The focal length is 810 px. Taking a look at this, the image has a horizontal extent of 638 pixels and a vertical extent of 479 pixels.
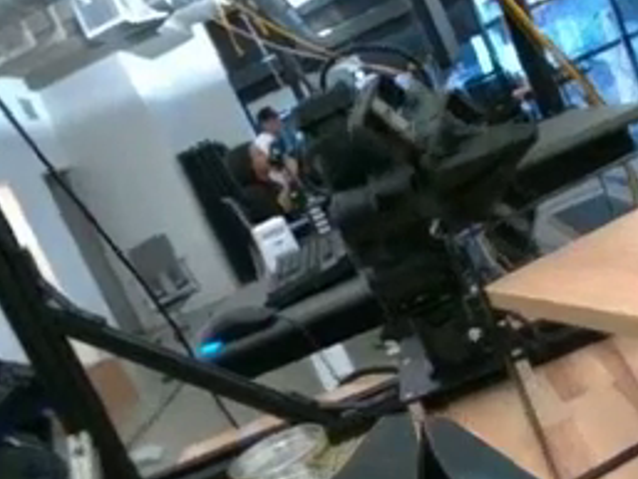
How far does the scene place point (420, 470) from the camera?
0.09 meters

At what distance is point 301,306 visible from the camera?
1.18 meters

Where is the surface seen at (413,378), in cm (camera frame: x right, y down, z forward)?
(9.4, 13.9, 78.5)

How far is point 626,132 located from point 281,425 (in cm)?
61.3

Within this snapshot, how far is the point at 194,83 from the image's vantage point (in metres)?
5.14

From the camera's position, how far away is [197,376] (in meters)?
0.78

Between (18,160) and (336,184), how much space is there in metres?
4.55

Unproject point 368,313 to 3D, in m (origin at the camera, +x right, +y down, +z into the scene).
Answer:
(0.070, 0.106, 1.111)

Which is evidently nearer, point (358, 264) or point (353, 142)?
point (353, 142)

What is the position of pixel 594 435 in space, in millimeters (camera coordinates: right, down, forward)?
(197, 140, 555)

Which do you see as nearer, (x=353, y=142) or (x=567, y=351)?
(x=353, y=142)

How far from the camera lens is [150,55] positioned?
512.8 cm

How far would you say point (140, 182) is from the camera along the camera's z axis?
5170mm

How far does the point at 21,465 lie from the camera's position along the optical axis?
1.98 m

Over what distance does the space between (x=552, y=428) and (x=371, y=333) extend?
49.8 centimetres

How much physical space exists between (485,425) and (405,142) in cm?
24.5

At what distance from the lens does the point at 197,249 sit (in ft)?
17.00

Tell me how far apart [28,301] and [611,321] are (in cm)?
58.0

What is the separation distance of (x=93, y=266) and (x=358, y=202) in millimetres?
4473

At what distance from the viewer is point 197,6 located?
510.2 cm
